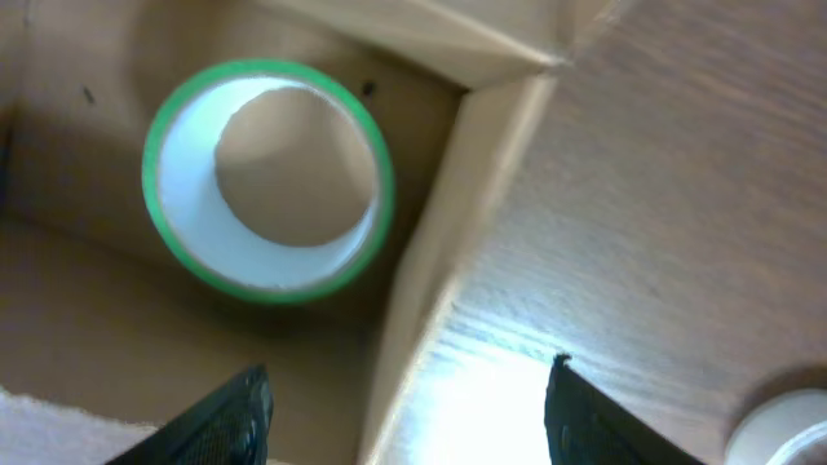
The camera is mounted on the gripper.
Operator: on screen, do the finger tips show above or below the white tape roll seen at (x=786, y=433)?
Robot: above
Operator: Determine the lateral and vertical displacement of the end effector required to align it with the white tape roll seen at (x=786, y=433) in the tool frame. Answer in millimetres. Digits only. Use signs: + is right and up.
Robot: 218, -136
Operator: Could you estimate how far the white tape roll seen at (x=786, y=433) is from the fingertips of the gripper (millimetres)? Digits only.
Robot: 276
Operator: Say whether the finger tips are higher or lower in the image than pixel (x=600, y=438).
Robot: higher
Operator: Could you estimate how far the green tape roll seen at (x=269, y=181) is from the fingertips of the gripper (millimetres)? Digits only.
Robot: 138
